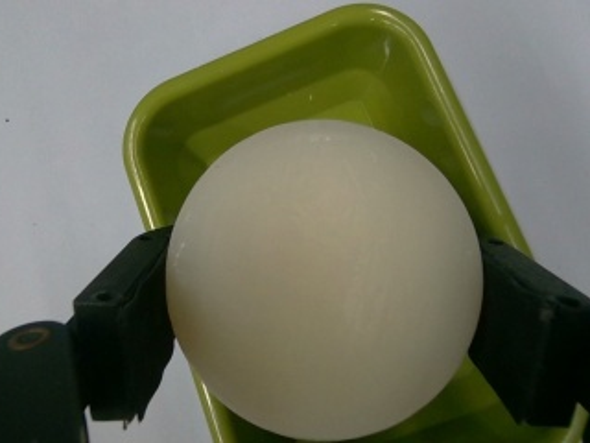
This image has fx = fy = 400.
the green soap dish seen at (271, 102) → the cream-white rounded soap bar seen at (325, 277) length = 8 cm
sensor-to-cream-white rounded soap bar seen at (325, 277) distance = 7 cm
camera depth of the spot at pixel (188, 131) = 13 cm
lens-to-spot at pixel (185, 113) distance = 12 cm
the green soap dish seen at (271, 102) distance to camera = 13 cm
